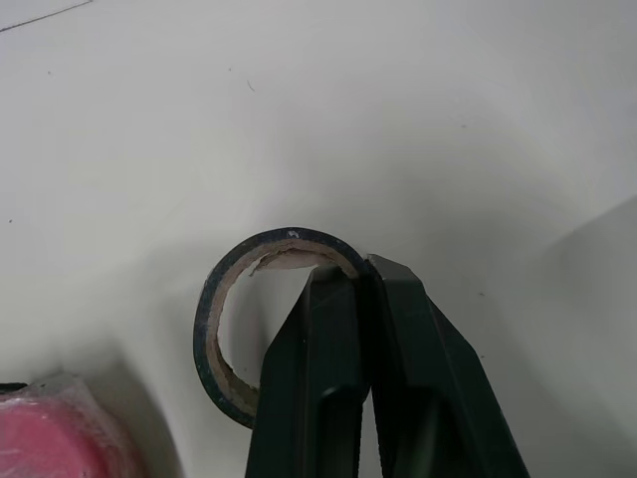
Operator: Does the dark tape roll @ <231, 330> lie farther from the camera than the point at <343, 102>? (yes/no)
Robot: No.
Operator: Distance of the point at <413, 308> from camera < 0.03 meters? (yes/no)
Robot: No.
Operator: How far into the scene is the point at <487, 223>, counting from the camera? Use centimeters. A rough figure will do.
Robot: 11 centimeters.
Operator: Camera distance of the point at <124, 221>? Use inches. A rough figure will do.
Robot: 5 inches.
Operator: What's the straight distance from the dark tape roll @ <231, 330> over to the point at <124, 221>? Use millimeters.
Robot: 48 millimeters.
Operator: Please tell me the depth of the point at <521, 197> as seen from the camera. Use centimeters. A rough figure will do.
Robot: 12 centimeters.
